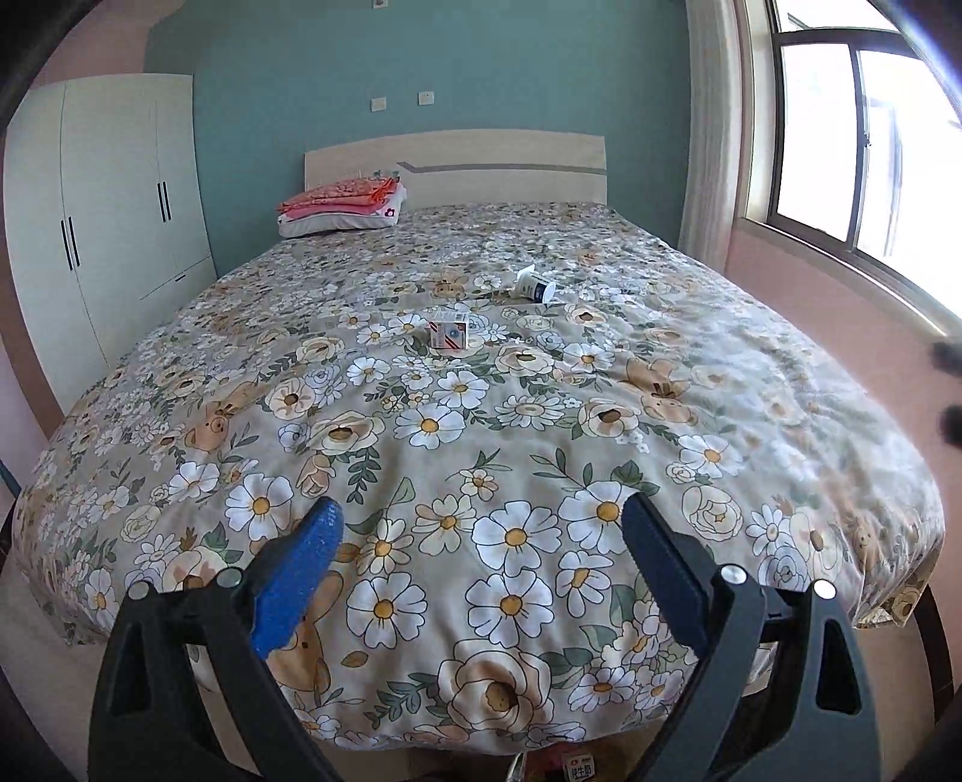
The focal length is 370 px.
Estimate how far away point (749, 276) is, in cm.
148.0
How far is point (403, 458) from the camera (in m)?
0.366
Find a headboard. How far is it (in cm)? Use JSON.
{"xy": [456, 165], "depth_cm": 176.5}
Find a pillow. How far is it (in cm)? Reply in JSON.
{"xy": [342, 207], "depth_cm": 149.4}
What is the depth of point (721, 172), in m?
1.347
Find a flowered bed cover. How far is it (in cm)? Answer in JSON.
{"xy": [481, 421], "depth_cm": 42.4}
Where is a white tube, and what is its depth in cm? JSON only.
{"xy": [534, 284], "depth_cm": 67.3}
